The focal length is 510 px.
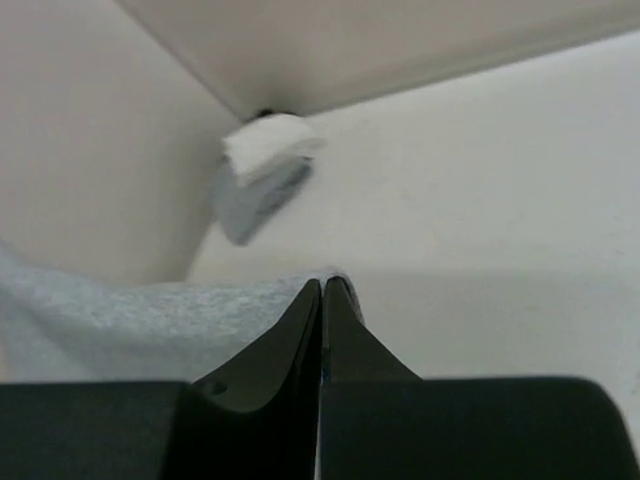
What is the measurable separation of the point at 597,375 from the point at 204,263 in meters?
0.661

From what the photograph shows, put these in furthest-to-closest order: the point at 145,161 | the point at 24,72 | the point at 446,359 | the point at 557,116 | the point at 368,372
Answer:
the point at 145,161, the point at 24,72, the point at 557,116, the point at 446,359, the point at 368,372

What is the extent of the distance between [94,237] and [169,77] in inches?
13.57

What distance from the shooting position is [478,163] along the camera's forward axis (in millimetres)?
644

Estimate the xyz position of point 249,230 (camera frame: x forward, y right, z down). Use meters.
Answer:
(0.870, -0.119, -0.016)

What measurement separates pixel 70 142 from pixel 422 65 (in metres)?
0.587

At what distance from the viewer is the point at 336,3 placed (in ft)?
2.465

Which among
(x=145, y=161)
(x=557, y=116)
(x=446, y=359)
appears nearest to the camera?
(x=446, y=359)

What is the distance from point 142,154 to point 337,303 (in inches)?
35.67

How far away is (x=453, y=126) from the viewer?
706 mm

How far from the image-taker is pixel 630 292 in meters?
0.455

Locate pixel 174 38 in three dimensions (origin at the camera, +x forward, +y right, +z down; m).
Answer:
(0.951, -0.271, -0.377)

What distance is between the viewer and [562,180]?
1.826ft

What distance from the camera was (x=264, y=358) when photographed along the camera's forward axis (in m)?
0.090

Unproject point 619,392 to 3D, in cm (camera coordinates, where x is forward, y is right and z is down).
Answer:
(42.2, 25.3, 12.9)

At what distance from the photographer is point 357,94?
35.61 inches

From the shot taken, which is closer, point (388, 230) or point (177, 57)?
point (388, 230)

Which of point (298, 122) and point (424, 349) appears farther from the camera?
point (298, 122)

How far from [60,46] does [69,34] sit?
29mm

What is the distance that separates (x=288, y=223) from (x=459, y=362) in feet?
1.288

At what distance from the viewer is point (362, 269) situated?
0.676m

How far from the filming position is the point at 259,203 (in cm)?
85.6

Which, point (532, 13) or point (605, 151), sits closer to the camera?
point (605, 151)
